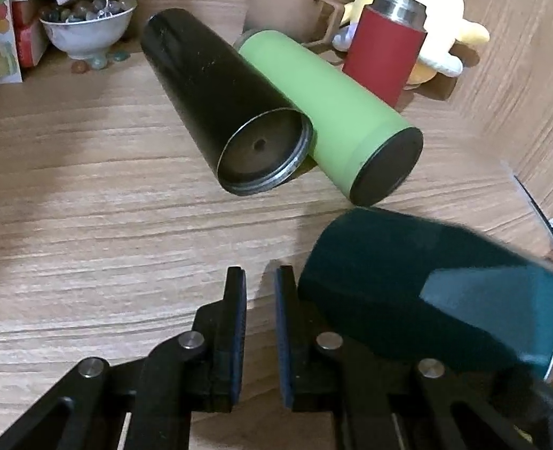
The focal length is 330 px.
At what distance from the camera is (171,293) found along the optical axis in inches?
5.93

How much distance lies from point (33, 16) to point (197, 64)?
0.660 ft

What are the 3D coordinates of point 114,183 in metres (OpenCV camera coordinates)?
(-0.099, -0.024, 0.183)

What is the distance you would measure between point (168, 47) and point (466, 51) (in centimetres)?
39.0

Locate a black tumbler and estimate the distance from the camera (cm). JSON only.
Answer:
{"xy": [225, 111], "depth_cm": 16.7}

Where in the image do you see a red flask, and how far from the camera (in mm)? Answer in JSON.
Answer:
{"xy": [385, 52], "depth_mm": 232}

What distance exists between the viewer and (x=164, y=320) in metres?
0.141

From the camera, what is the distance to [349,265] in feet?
0.353

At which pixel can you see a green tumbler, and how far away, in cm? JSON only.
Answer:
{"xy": [332, 116], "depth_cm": 19.4}

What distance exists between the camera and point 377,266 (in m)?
0.104

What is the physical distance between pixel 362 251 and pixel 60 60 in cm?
34.8

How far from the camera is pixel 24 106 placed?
20.5 centimetres

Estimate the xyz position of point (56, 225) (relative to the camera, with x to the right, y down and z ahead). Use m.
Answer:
(-0.122, 0.003, 0.153)

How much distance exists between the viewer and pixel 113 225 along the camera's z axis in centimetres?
16.5

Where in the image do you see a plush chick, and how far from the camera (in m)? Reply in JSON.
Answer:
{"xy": [443, 13], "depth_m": 0.290}

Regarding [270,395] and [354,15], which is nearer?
[270,395]

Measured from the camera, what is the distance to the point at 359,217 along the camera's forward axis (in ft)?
0.396

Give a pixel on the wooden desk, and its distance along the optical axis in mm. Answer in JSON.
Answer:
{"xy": [49, 223], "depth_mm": 152}

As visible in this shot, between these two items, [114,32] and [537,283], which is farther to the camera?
[114,32]

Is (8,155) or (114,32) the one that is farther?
(114,32)

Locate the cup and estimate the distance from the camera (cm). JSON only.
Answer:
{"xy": [423, 298], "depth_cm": 9.3}

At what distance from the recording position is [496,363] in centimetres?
7.7

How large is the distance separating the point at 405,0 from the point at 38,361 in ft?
1.108
